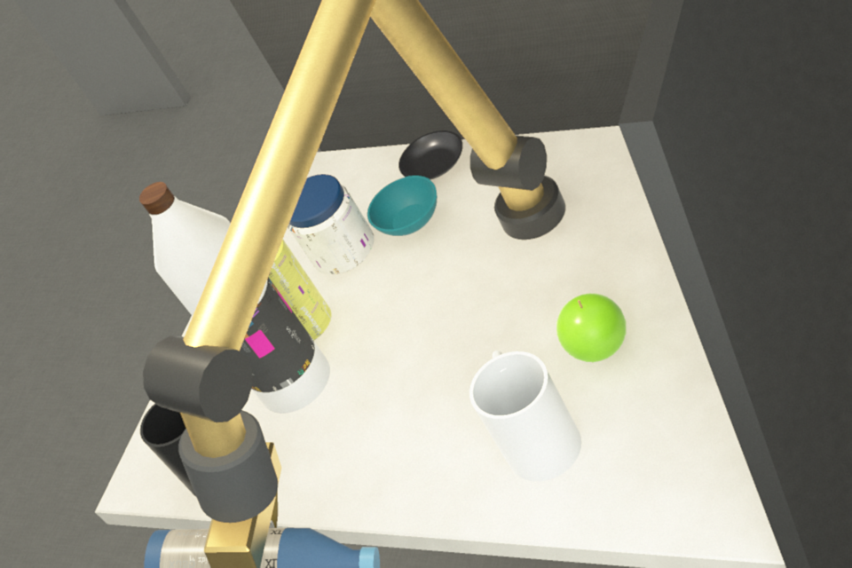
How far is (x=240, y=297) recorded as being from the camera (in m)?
1.026

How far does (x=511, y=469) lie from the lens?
125.2cm

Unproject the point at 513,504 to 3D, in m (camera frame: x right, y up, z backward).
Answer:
(0.084, -0.211, -1.224)

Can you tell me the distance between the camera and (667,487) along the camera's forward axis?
1171 millimetres

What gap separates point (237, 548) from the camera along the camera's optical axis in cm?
106.9

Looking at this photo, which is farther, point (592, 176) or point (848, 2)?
point (592, 176)

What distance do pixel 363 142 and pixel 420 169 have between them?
26.7 centimetres

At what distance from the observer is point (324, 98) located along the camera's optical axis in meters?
1.099

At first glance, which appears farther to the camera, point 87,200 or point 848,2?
point 87,200

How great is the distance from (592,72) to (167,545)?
2.660 feet

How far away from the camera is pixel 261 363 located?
135.8 centimetres

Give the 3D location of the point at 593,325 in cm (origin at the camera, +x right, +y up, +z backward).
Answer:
(16.4, -4.0, -125.4)

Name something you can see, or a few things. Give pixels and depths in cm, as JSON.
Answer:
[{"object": "jar", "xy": [330, 226], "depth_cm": 148.2}, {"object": "mug", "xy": [531, 430], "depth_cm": 117.3}]

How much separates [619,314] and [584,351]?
0.165ft

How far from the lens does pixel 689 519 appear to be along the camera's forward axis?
1.141m

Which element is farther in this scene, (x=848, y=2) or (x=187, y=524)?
(x=187, y=524)

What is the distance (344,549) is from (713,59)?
57.5 centimetres

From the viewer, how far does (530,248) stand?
1443 millimetres
